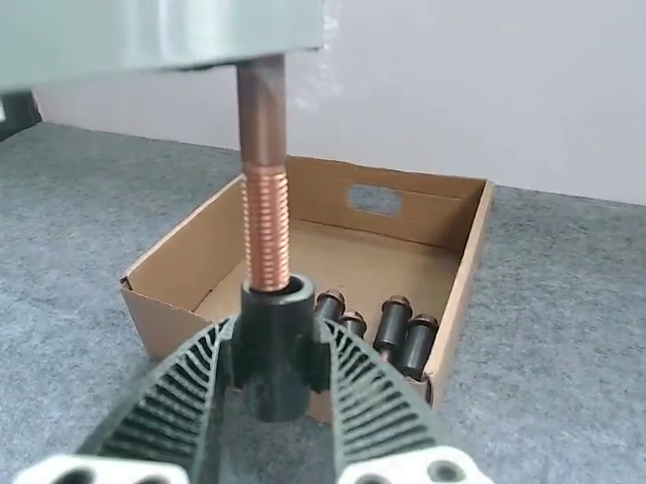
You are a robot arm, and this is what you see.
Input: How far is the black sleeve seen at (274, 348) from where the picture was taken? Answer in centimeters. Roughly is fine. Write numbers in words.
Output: eleven centimetres
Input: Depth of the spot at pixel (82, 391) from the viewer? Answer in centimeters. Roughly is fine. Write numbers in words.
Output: twenty-nine centimetres
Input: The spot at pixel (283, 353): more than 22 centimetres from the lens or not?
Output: no
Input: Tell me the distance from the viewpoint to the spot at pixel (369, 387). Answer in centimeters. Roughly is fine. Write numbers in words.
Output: ten centimetres
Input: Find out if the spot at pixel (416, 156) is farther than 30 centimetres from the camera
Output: yes
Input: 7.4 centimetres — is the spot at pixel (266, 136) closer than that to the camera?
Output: no
